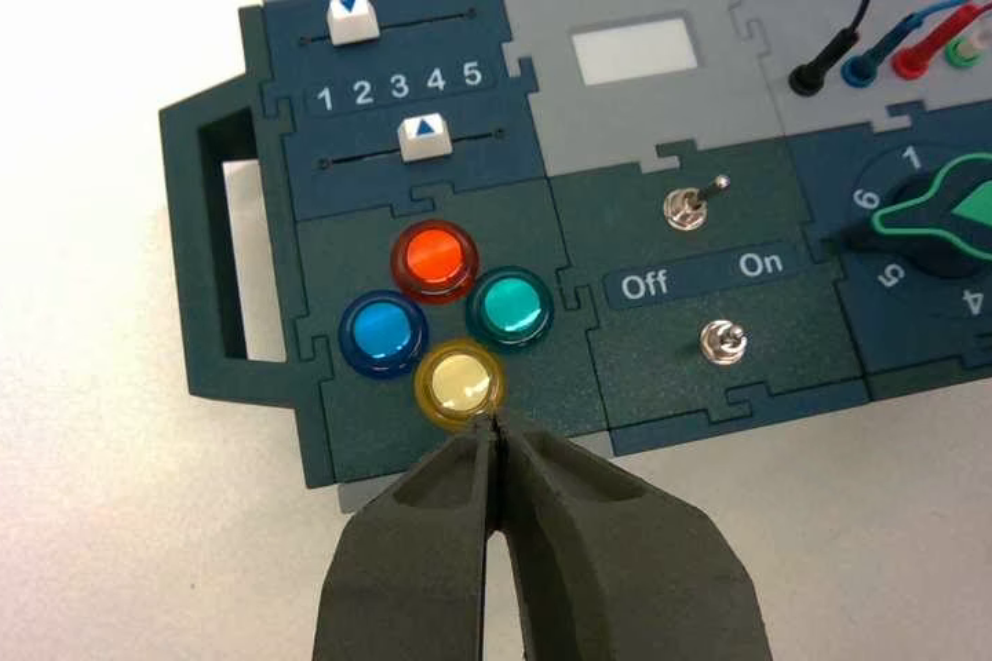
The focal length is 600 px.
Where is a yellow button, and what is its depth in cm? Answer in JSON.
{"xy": [460, 372], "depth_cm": 21.0}
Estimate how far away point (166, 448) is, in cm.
29.4
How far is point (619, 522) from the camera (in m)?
0.081
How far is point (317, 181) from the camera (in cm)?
23.0
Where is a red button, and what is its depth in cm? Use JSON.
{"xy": [436, 255], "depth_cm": 21.7}
